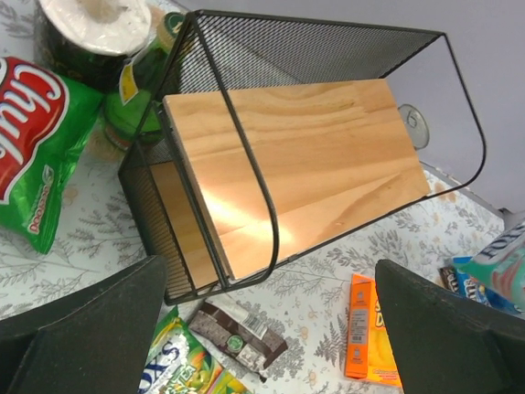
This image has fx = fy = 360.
Input: Is the gap between the fingertips and the green chips bag at [40, 113] smaller than 610 mm?
a. No
b. Yes
Output: b
Input: depth of the orange box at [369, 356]
a. 213 mm
b. 484 mm
c. 141 mm
d. 321 mm
Output: b
Input: how much to nudge the hand left or right for the orange box
a. 133 mm to the left
b. 133 mm to the right
Output: b
